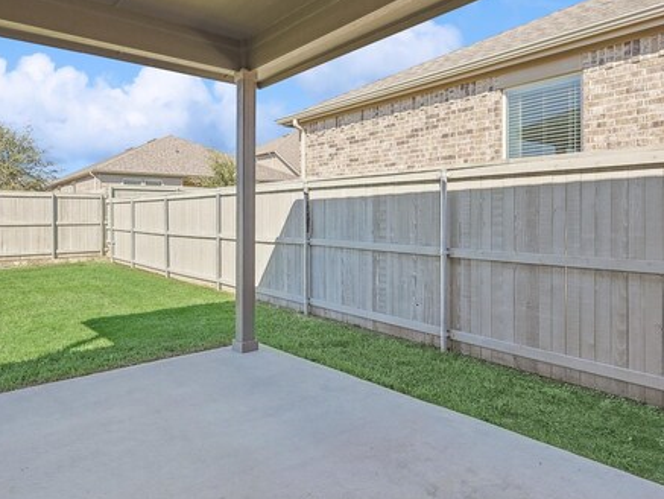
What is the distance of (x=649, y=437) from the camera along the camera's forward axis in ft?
11.3

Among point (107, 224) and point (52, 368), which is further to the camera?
point (107, 224)

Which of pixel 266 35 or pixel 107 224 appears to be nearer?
pixel 266 35

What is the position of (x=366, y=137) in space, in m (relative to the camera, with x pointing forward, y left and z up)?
(9.00, -0.60, 2.02)

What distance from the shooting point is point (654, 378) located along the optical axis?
13.0 feet

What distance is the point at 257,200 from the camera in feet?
25.7

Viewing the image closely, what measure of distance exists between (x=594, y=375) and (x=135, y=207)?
1013cm

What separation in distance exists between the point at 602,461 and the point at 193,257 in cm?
792

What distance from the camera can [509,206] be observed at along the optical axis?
4.78 metres

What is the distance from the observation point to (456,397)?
13.1 feet

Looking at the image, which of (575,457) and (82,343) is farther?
(82,343)

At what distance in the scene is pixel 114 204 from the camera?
12523 millimetres

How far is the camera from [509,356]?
486cm

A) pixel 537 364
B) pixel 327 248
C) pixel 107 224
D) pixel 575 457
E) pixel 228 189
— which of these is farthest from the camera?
pixel 107 224

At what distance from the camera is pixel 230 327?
6132 mm

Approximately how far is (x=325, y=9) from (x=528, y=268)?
282cm

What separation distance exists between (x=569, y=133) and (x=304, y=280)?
3911 mm

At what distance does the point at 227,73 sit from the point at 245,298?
2162 millimetres

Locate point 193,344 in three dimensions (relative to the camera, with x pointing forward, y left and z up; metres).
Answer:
(5.24, 1.48, -1.01)

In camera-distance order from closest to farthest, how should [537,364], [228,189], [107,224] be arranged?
1. [537,364]
2. [228,189]
3. [107,224]

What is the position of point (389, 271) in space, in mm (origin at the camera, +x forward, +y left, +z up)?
(5902, -645, -244)

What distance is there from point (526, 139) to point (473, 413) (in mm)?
4640

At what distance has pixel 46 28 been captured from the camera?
124 inches
